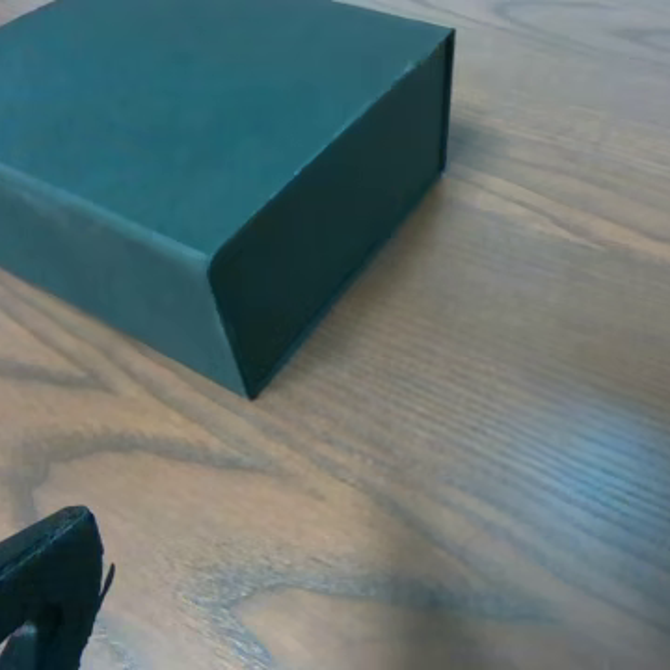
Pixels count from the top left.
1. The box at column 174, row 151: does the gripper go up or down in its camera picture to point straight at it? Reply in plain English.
Up, toward the box.
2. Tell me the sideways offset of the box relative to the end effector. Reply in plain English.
Should be 0.081 m to the left.
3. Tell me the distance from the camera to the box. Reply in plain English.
Depth: 0.229 m.
